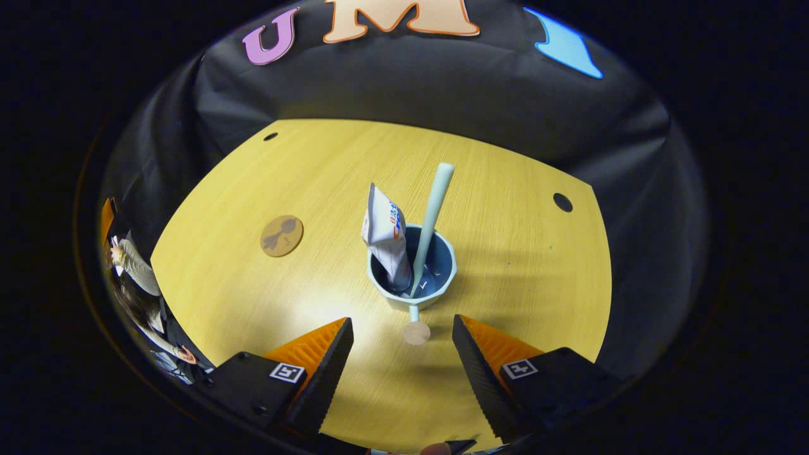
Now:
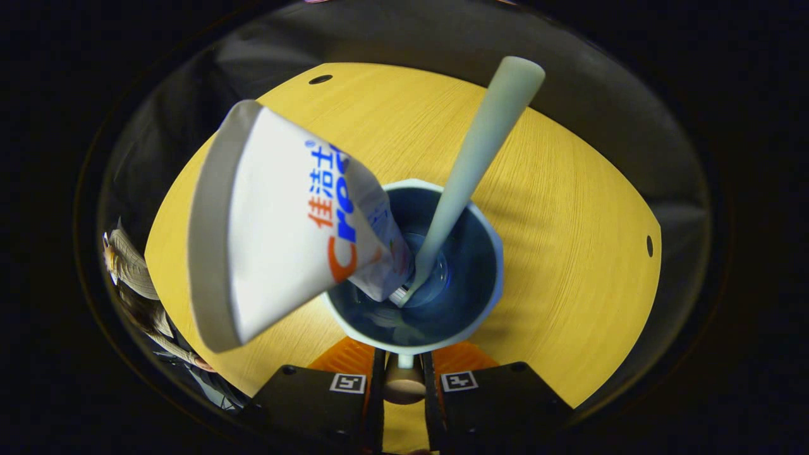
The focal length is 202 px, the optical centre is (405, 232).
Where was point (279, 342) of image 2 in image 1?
hidden
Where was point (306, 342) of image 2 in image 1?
hidden
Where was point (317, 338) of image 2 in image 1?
hidden
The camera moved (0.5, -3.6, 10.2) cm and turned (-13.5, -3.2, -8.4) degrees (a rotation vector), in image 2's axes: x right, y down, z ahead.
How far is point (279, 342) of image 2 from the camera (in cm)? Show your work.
In image 1: hidden, so can't triangulate
Depth by eye ≈ 14.4 cm
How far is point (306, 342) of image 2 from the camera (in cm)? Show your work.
In image 1: hidden, so can't triangulate
Depth by eye ≈ 14.7 cm
